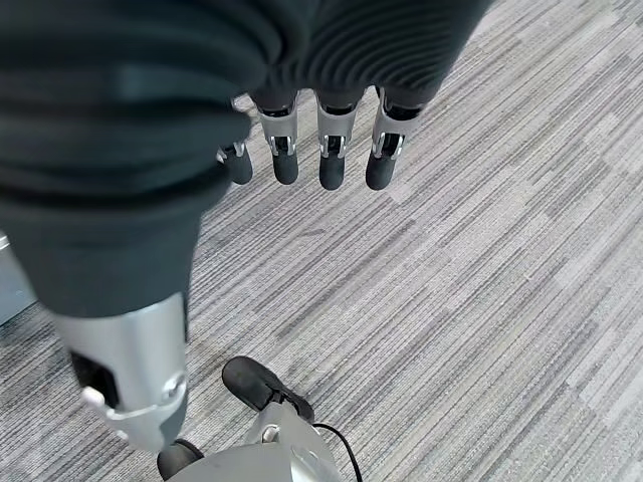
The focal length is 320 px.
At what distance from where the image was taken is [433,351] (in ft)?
2.067

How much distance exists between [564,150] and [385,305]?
1.905 ft

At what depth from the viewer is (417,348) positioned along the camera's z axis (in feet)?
2.062

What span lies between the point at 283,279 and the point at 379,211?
0.829 feet

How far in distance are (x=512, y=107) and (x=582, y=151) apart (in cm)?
19.4

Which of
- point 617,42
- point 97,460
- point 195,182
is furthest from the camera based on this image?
point 617,42

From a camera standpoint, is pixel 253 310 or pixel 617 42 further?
pixel 617 42

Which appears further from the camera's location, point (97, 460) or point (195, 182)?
point (97, 460)

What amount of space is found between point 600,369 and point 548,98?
632 mm

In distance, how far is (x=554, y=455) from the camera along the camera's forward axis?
23.92 inches

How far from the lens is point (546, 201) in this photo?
71.3cm

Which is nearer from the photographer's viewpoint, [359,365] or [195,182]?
[195,182]

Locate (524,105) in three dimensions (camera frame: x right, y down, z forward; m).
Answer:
(0.527, -0.363, 0.760)

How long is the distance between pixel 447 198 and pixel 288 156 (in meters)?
0.610

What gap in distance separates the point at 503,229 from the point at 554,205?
0.141 meters

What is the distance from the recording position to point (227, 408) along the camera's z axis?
0.579 meters

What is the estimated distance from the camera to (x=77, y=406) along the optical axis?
55.3 centimetres

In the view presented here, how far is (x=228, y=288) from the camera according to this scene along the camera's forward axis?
0.621 meters

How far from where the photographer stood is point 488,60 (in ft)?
2.553

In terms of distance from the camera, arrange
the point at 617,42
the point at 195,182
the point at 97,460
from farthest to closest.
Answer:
the point at 617,42 > the point at 97,460 > the point at 195,182

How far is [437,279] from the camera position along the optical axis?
65.9 centimetres

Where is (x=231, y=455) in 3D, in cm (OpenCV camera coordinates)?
(-5.0, 13.3, 20.9)

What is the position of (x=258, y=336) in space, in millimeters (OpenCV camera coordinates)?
(-93, 157, 608)
